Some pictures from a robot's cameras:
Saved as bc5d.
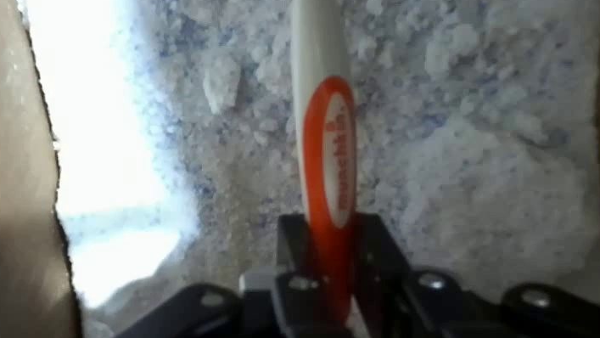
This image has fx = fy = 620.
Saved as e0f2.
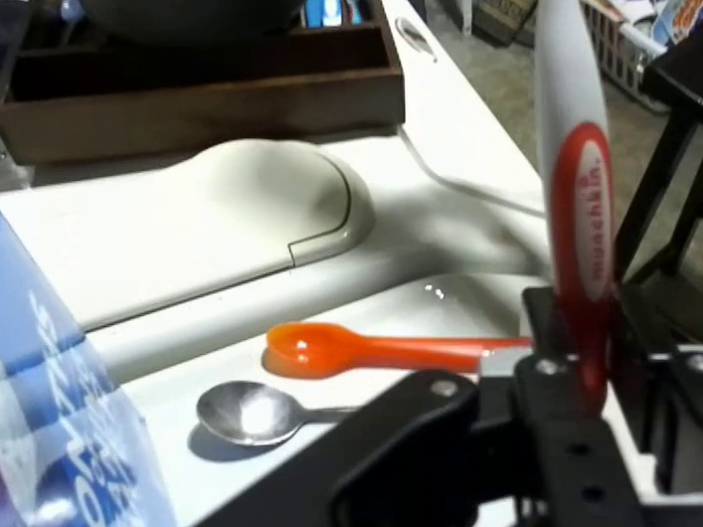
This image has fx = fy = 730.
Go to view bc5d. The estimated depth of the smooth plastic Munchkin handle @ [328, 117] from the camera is fifteen centimetres.
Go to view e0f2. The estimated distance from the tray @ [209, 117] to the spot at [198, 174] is five centimetres.
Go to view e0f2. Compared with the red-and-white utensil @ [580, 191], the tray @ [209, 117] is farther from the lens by forty-three centimetres.
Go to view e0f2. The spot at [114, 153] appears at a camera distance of fifty-eight centimetres.
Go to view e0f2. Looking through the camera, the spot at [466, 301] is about forty-eight centimetres away.
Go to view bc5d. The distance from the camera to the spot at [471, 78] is nineteen centimetres.
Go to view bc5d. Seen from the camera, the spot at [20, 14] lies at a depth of sixteen centimetres.
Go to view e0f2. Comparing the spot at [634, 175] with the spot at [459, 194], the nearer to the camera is the spot at [459, 194].
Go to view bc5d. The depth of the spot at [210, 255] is twenty-one centimetres.
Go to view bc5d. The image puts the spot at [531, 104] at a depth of nineteen centimetres.
